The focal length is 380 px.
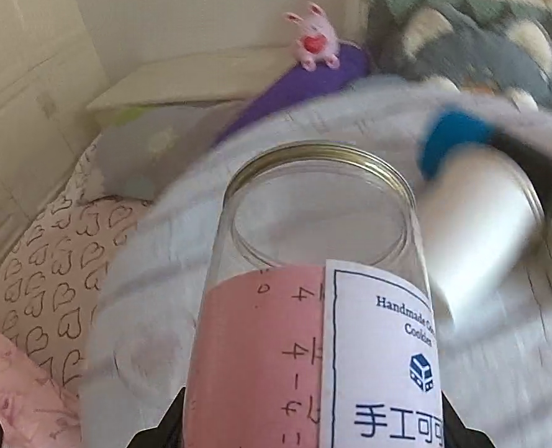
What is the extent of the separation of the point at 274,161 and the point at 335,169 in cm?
1.9

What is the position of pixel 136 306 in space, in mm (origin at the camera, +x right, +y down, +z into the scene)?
(-101, 56, 260)

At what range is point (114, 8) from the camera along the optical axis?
149.1 centimetres

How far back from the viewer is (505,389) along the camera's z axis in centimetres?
16.4

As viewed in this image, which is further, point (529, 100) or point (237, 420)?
point (529, 100)

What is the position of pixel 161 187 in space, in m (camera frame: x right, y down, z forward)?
(-0.322, -0.110, 1.051)

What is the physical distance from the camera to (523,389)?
0.161m

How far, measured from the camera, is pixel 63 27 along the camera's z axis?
1515 mm

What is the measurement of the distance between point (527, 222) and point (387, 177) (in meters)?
0.133

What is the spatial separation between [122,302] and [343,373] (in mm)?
238

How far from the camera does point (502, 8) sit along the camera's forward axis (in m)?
0.721

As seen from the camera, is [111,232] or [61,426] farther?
[111,232]

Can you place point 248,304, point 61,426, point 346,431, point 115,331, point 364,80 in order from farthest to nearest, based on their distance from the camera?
point 364,80 → point 61,426 → point 115,331 → point 248,304 → point 346,431

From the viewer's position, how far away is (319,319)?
73 millimetres

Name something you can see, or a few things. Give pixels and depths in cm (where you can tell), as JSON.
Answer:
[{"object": "white cup", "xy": [484, 239], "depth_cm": 18.3}, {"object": "blue-ended black cylinder", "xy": [459, 140], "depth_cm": 23.6}, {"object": "clear plastic jar", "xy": [310, 370]}]

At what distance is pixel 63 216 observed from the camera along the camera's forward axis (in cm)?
119.1

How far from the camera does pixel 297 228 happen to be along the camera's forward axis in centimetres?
9.5

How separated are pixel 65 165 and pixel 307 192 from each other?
6.485 ft
